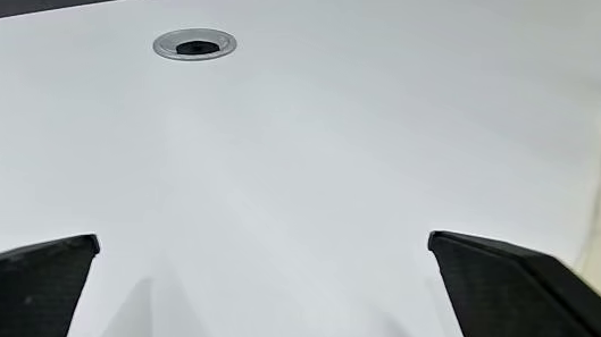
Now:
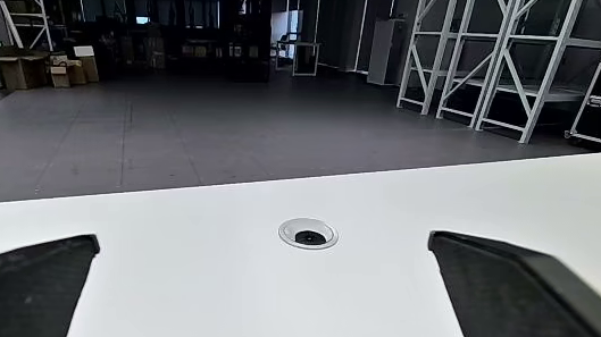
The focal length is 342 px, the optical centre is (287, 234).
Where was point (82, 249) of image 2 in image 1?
on the gripper
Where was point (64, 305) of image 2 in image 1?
on the gripper
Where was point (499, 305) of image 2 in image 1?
on the gripper
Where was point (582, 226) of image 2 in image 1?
[520, 16]
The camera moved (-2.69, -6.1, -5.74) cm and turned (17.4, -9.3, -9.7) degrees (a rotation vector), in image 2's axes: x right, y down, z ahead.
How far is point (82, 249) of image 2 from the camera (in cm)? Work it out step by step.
In image 1: it moves with the camera, so can't triangulate
Estimated depth: about 9.0 cm
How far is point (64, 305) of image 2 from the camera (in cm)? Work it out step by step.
In image 1: it moves with the camera, so can't triangulate
Estimated depth: about 8.2 cm
